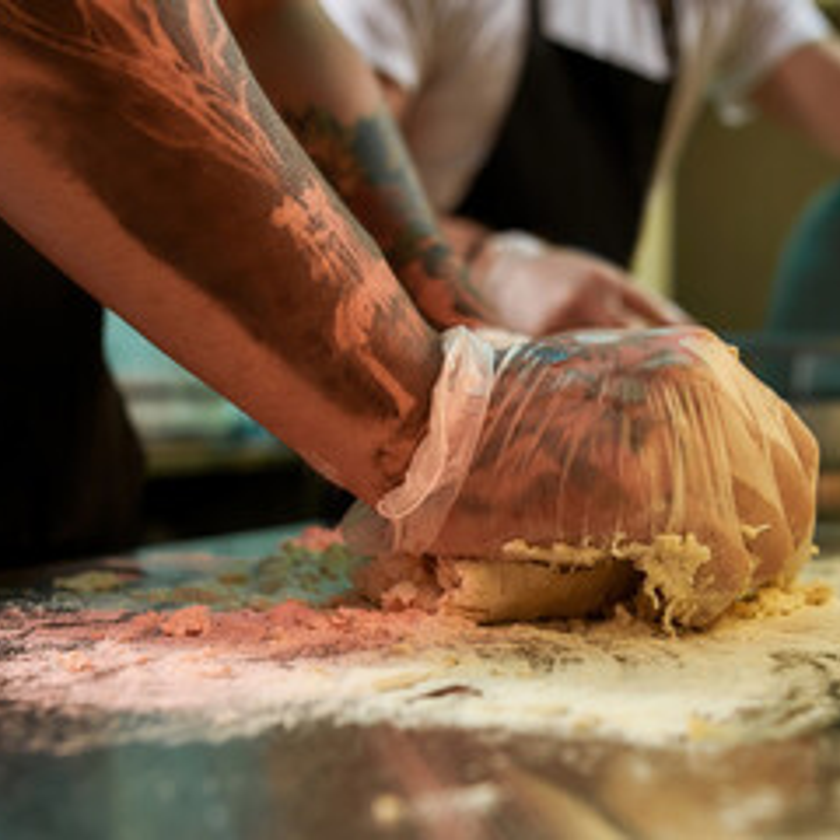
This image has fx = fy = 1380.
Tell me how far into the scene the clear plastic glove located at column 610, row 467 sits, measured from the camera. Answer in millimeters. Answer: 421 mm
